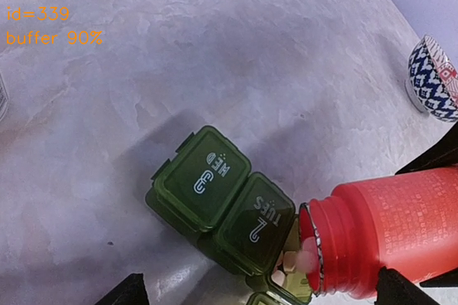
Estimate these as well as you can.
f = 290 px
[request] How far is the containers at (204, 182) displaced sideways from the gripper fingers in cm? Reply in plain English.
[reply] Best guess: 2 cm to the left.
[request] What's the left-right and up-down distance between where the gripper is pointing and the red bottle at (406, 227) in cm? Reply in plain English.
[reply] Slide 5 cm to the right and 2 cm up.
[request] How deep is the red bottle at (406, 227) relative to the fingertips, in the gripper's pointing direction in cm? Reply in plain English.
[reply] The red bottle at (406, 227) is 1 cm ahead.
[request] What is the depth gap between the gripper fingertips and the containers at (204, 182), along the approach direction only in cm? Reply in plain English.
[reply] About 3 cm.
